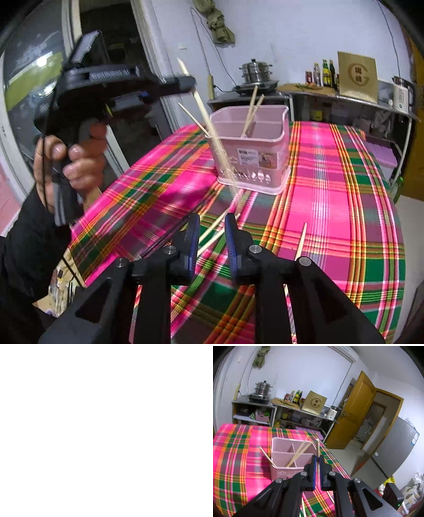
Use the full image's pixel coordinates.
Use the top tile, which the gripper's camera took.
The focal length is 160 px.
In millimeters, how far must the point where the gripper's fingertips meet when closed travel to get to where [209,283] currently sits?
121

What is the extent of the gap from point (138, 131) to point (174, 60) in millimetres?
2162

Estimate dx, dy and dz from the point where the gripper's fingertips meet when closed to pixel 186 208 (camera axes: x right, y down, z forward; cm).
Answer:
(-5.0, 2.6, 18.7)

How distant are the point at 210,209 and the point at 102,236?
0.872ft

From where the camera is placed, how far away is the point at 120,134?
2625 millimetres

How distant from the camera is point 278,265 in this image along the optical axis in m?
0.064

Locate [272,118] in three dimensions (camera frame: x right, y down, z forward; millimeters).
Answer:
(121, -116, 289)

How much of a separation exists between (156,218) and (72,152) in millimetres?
232

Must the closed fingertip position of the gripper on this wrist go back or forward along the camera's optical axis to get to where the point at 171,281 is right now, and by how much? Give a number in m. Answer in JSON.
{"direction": "back", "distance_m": 0.066}

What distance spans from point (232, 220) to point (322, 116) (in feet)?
4.917

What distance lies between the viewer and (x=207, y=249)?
0.233m

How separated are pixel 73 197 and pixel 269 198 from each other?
11.44 inches

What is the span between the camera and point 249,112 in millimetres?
267

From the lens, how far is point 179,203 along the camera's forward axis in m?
0.335

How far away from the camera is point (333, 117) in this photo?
41.05 inches

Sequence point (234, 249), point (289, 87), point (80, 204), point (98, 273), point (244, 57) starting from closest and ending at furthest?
point (234, 249)
point (80, 204)
point (98, 273)
point (289, 87)
point (244, 57)

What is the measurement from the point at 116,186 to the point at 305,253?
1.785 feet

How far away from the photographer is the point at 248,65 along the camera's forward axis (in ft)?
3.588

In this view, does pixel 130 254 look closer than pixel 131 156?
Yes

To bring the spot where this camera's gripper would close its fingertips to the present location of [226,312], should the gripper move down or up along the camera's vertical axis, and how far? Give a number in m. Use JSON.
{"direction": "down", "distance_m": 0.127}

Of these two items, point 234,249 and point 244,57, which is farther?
point 244,57

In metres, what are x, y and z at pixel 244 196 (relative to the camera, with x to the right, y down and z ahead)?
(0.064, 0.035, 0.304)

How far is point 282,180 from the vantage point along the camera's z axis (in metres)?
0.285

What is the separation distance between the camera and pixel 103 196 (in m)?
0.453

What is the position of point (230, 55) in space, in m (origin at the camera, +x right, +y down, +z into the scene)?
(0.214, -1.312, 1.379)

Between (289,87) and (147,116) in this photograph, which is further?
(147,116)

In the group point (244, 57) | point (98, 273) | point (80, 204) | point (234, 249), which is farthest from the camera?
point (244, 57)
